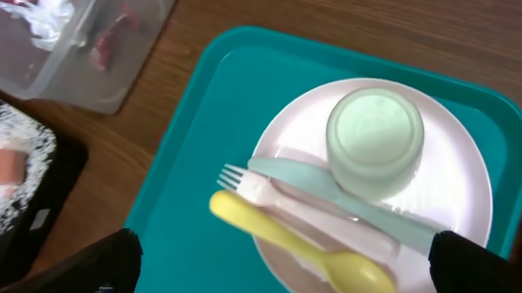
<question>Which one is closer up, the pink plate or the cup?</question>
<answer>The cup, I think.</answer>
<question>With the gripper opened to 10 centimeters, will the cup fit between the fingers?</question>
<answer>Yes.</answer>
<question>How far is the fork from where the picture was taken?</question>
<answer>26.0 centimeters.</answer>
<question>Estimate depth: the pale knife.</question>
<answer>24.8 centimeters or so.</answer>
<question>Depth to the yellow spoon, please.</question>
<answer>The yellow spoon sits about 24.1 centimeters away.</answer>
